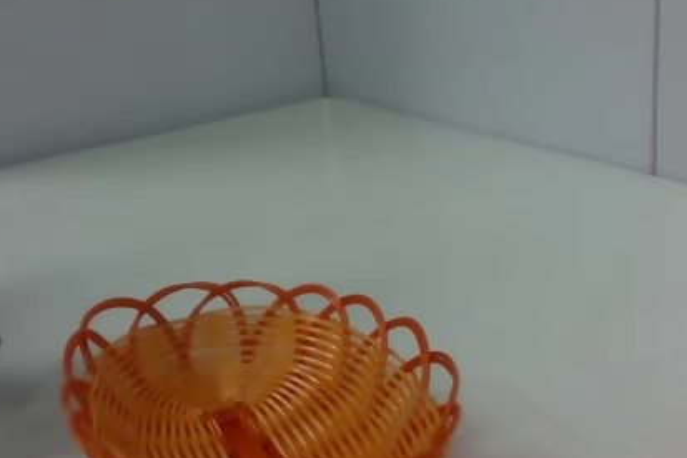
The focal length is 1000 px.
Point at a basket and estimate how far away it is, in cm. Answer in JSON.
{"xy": [160, 410], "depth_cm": 37.7}
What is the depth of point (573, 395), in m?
0.382
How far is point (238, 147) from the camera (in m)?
0.800
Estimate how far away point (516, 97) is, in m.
0.703
